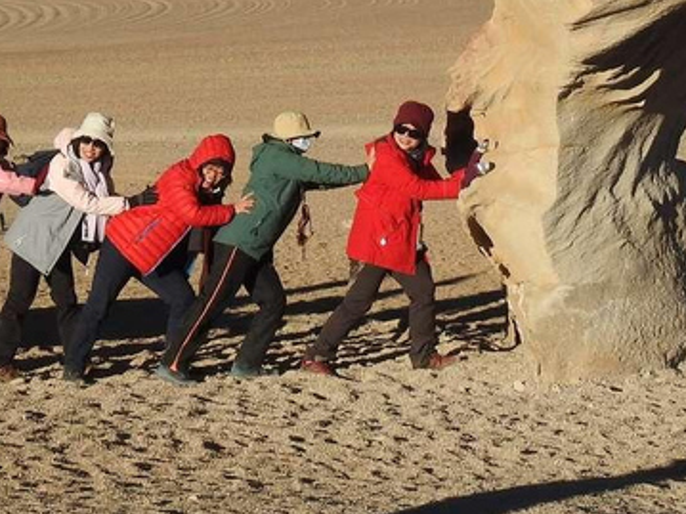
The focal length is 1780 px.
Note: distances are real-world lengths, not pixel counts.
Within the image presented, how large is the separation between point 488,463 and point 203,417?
161cm

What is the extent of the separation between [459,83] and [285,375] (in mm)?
1894

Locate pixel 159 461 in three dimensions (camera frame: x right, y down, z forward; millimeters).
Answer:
(-822, 917, 8099)

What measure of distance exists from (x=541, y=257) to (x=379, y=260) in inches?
34.3

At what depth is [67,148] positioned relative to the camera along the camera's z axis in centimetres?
946

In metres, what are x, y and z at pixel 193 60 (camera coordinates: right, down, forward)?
(-2.50, -3.30, 29.85)

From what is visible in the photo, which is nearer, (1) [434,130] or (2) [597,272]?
(2) [597,272]

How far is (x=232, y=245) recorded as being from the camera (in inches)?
370

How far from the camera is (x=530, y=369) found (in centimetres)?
971

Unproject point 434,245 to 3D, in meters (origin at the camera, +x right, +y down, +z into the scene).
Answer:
(0.72, -0.09, 13.93)

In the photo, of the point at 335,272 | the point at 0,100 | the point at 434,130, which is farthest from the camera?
the point at 0,100

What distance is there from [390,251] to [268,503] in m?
2.44

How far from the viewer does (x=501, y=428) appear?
864 cm

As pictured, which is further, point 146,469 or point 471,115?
point 471,115

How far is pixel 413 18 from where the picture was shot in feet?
120

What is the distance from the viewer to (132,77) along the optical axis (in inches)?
1088

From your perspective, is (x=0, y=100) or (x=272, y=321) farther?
(x=0, y=100)

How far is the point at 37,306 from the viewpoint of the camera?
1206 centimetres

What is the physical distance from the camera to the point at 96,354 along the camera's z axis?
10586 mm

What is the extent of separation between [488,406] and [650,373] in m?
1.11

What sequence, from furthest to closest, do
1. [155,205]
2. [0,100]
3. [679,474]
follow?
1. [0,100]
2. [155,205]
3. [679,474]

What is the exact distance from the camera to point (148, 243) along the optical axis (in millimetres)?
9251

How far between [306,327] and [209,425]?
2653mm
